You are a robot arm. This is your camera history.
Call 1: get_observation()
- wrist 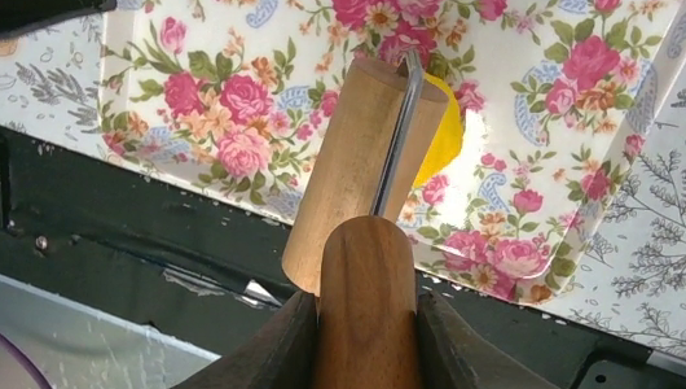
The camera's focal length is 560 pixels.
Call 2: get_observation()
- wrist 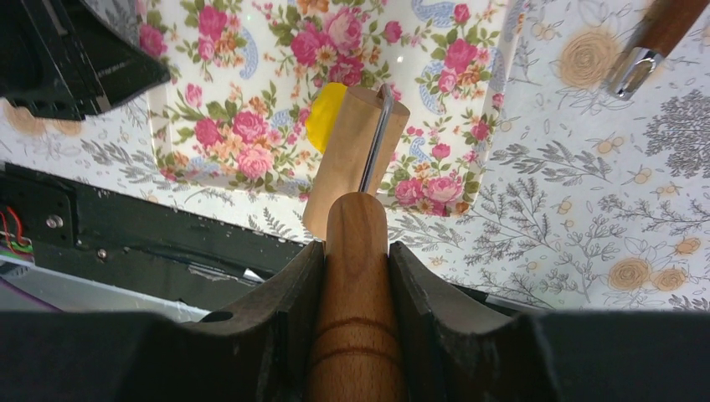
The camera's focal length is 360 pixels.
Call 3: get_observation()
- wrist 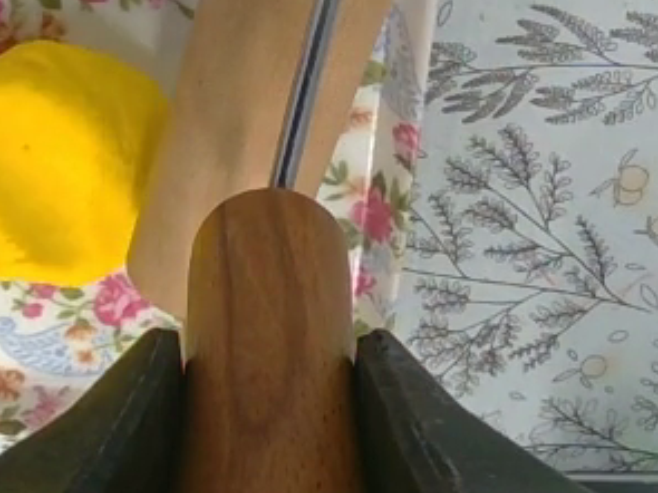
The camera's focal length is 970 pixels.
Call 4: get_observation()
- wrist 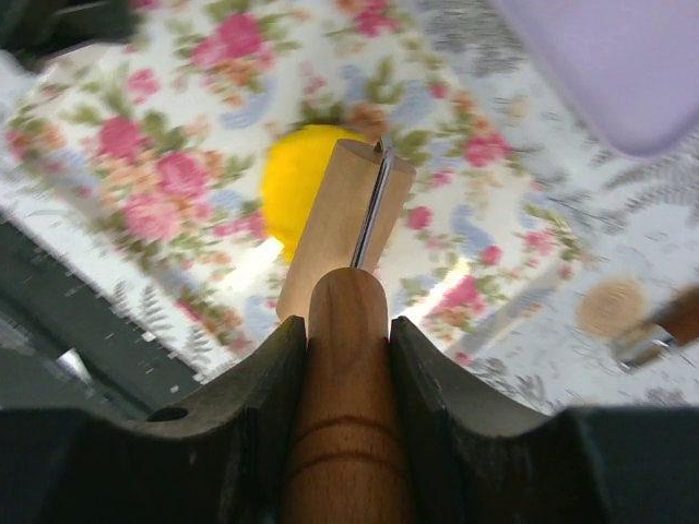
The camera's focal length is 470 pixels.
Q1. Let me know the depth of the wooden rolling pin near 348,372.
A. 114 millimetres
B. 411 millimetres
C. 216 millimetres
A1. A.

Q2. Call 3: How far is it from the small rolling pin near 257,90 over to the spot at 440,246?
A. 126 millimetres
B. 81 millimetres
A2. A.

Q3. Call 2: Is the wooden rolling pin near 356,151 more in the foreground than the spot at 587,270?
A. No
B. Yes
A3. B.

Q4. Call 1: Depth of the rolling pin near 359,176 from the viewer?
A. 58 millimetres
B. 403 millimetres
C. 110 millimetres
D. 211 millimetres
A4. D.

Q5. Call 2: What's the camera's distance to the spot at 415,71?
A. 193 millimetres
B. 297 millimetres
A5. B.

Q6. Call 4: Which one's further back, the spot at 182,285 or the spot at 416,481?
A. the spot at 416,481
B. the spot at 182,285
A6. B.

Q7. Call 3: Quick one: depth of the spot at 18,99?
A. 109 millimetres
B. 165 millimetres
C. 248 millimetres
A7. C.

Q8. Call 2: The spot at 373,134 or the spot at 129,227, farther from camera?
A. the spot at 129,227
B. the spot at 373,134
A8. A.

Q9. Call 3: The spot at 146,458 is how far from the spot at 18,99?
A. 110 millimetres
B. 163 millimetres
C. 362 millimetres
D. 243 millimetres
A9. B.

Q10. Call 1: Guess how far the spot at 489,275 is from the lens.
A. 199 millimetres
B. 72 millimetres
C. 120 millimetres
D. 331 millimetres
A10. D.

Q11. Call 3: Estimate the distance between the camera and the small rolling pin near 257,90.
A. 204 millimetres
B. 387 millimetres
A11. A.

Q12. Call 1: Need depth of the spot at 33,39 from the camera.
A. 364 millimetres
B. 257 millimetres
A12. A.

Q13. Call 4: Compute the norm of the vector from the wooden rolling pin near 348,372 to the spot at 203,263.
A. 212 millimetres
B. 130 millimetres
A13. A.

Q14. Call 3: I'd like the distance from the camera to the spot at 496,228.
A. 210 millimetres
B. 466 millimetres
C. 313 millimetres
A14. C.

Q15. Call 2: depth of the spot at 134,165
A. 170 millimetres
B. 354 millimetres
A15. B.

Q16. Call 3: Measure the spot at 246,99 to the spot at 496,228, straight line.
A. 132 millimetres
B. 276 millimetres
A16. A.

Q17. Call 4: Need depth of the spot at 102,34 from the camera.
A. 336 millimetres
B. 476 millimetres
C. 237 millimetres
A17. C.

